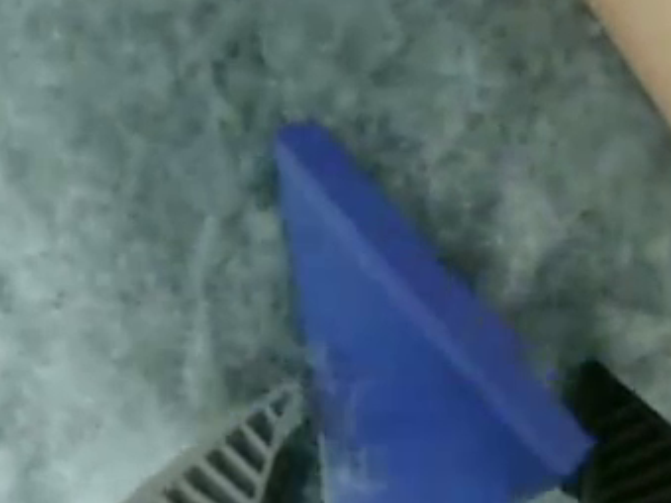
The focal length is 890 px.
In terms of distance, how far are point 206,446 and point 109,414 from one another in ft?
0.059

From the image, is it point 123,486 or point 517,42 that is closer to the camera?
point 517,42

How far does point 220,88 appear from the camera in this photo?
101mm

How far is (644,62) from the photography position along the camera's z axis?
0.089 meters

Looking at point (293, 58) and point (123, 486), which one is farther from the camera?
point (123, 486)

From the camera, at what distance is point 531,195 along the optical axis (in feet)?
0.341

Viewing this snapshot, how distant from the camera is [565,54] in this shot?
3.83 inches

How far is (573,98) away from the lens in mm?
99

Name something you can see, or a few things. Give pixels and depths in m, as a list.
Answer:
- blue triangle (390, 327): 0.102 m

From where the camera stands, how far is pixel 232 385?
11.5cm

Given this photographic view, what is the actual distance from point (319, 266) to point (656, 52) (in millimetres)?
43

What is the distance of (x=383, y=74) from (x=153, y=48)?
0.025 metres

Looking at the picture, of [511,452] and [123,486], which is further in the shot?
[123,486]

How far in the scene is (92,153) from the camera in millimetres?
105

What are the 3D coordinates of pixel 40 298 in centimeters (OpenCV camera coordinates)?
(-3.5, 0.6, 11.1)

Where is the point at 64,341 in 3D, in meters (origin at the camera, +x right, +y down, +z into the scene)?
(-0.033, 0.011, 0.114)

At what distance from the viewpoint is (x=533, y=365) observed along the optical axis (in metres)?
0.113
